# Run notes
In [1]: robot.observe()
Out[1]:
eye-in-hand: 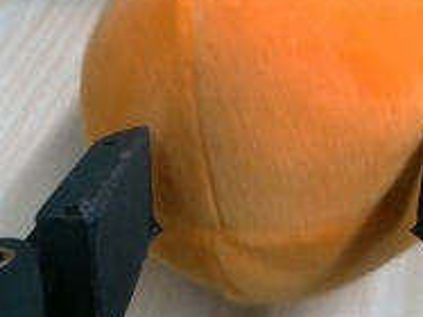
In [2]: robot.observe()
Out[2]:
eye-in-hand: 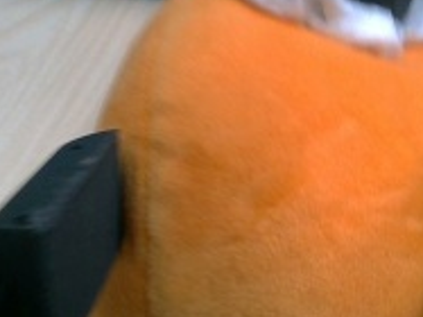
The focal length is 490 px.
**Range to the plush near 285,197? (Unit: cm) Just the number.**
9.5

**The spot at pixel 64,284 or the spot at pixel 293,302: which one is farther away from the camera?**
spot at pixel 293,302

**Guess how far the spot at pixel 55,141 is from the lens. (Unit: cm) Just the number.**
21.0

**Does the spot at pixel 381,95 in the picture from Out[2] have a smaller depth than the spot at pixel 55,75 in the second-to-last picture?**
yes

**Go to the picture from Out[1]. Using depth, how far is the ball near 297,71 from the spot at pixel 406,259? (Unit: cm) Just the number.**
12.1

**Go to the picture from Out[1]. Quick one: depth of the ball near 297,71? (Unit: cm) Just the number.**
10.6

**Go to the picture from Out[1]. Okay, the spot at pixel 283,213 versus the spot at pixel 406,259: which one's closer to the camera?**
spot at pixel 283,213

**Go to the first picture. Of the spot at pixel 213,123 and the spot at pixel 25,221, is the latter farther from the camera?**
yes

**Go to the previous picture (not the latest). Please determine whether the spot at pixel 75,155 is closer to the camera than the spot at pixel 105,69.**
no

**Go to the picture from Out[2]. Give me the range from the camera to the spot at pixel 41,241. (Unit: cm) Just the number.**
6.3

